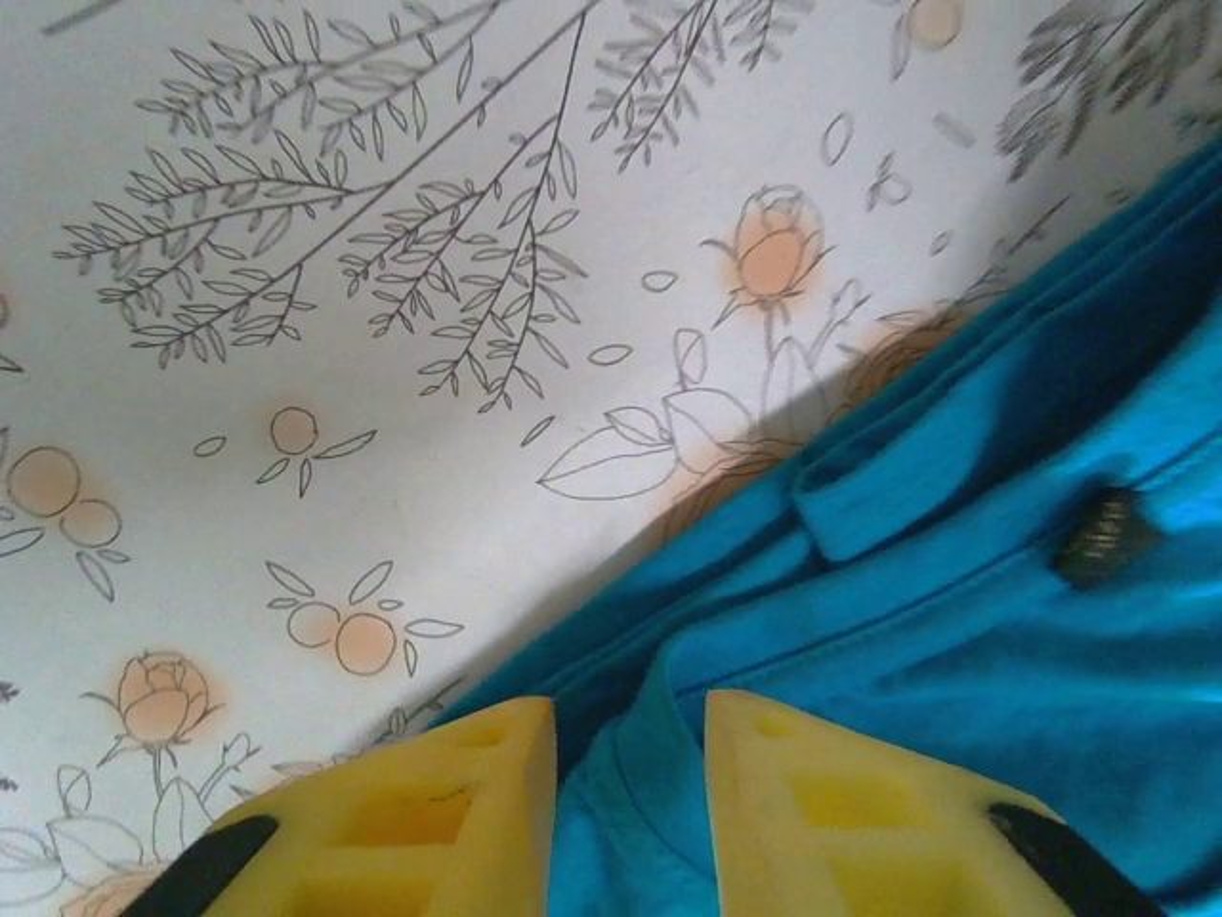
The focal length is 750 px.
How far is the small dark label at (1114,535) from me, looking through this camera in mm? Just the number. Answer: 124
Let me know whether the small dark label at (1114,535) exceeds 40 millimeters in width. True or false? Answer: false
